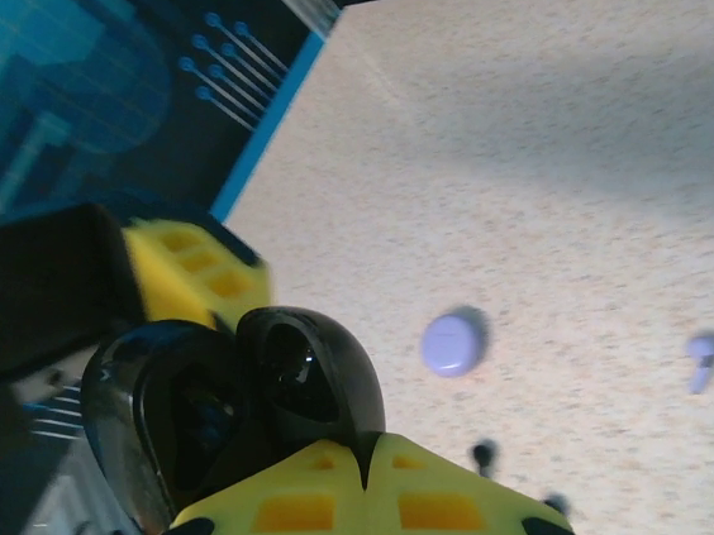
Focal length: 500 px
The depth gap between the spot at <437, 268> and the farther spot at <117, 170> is 24.2 cm.
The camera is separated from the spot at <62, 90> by 61.3 cm.
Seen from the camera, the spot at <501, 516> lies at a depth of 6.2 cm.
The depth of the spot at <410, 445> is 8.4 cm.
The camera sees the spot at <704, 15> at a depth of 37.1 cm.
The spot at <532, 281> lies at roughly 37.0 cm from the camera.
